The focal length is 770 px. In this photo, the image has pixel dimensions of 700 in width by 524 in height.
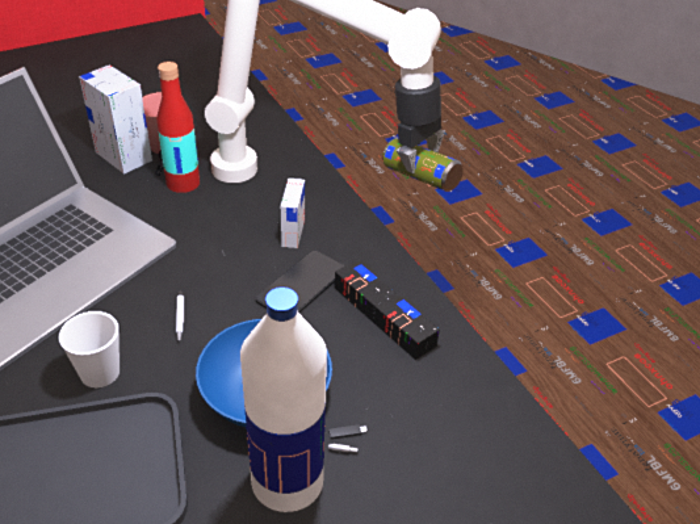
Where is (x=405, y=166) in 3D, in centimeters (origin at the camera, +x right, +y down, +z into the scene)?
(9.0, -15.6, 125.6)

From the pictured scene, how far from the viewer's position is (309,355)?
75.5 cm

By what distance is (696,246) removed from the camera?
271.9cm

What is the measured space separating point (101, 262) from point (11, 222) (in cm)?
18.8

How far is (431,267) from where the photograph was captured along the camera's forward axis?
8.489 feet

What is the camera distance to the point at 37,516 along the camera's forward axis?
0.883m

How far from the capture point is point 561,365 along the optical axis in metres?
2.290

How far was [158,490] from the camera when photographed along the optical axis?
915mm

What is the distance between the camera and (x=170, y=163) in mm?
1314

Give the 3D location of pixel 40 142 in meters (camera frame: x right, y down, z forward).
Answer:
(-0.523, -0.202, 1.273)

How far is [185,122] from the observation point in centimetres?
126.9

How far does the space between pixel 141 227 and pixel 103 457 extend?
436 millimetres

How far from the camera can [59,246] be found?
1.218 m

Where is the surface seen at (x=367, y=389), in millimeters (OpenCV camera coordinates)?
(23, 173, 1045)
